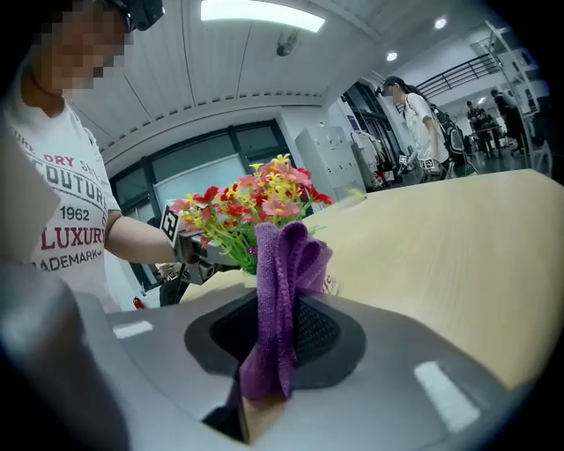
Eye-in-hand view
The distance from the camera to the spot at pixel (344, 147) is 216.5 centimeters.
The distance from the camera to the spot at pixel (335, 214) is 60.1 centimeters.
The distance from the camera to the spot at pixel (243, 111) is 198.1 centimeters.
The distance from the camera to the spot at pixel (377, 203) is 48.5 centimeters.
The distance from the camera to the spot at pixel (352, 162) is 223.5 centimeters.
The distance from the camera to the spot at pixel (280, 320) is 7.4 centimeters.
